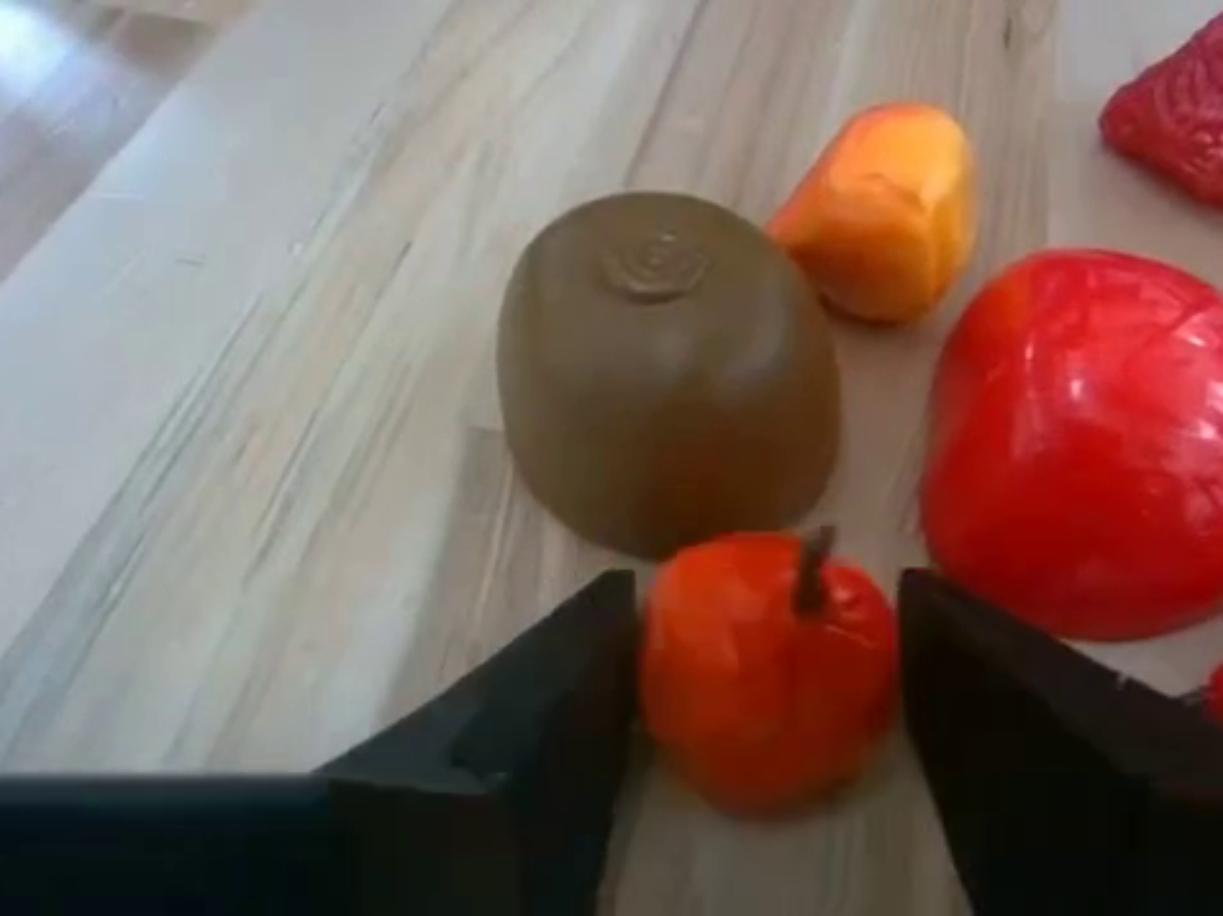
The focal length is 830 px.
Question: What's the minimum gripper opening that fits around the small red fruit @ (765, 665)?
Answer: 2.9 cm

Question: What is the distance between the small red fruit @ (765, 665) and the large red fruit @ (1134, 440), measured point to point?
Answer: 5.1 cm

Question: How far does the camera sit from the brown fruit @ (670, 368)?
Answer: 9.8 cm

